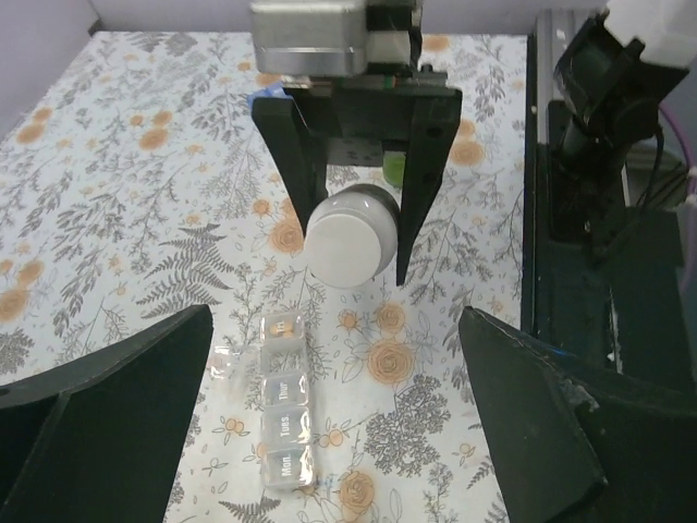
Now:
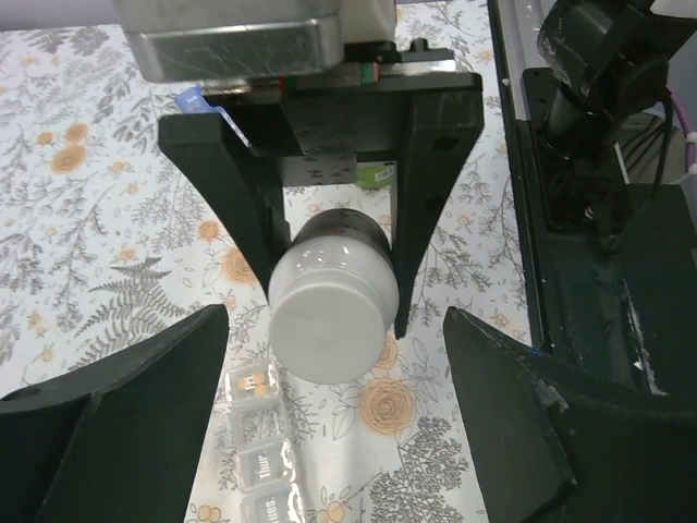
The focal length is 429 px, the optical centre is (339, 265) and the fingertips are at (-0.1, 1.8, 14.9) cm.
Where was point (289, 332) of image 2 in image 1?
[316, 247]
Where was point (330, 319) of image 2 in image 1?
[346, 243]
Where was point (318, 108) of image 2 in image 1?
[355, 102]
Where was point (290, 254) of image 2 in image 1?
[324, 202]
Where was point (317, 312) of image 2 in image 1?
[338, 237]
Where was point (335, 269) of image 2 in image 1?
[354, 210]
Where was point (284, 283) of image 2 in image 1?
[317, 218]
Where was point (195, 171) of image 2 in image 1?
[272, 136]
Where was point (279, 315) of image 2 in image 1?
[313, 236]
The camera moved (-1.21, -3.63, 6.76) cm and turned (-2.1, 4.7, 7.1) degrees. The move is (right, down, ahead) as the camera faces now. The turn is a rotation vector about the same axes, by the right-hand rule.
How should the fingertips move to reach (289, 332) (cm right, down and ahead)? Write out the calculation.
Same point in image 1: (316, 247)
Lens distortion: small
With the camera's turn undone = (316, 247) rotated by (2.1, -4.7, -7.1) degrees = (277, 236)
Shift in y = 236 − 332 = -96 px
Pixels from centre = 236 − 265 = -29 px
Depth = (focal length × move down − pixels from centre × move ahead) / shift = (429 × (-3.63) − (-29) × 6.76) / (-96) = (-1557.27 − (-196.04)) / (-96) = -1361.23 / (-96) = 14.2 cm
Right of the camera = (x − centre x) × depth / focal length = (289 − 339) × 14.2 / 429 = -1.7 cm
Down from the camera = (y − centre y) × depth / focal length = (332 − 265) × 14.2 / 429 = 2.2 cm
From the fingertips = (right, down, depth) − fingertips = (-1.7, 2.2, 14.2) − (-0.1, 1.8, 14.9) = (-1.6, 0.4, -0.7) cm
Would the fingertips close on that exact spot? yes
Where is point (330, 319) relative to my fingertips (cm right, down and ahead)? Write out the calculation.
Same point in image 1: (346, 243)
Lens distortion: small
With the camera's turn undone = (346, 243) rotated by (2.1, -4.7, -7.1) degrees = (307, 229)
Shift in y = 229 − 319 = -90 px
Pixels from centre = 229 − 265 = -36 px
Depth = (focal length × move down − pixels from centre × move ahead) / shift = (429 × (-3.63) − (-36) × 6.76) / (-90) = (-1557.27 − (-243.36)) / (-90) = -1313.91 / (-90) = 14.6 cm
Right of the camera = (x − centre x) × depth / focal length = (330 − 339) × 14.6 / 429 = -0.3 cm
Down from the camera = (y − centre y) × depth / focal length = (319 − 265) × 14.6 / 429 = 1.8 cm
From the fingertips = (right, down, depth) − fingertips = (-0.3, 1.8, 14.6) − (-0.1, 1.8, 14.9) = (-0.2, 0.0, -0.3) cm
Would the fingertips close on that exact spot? yes
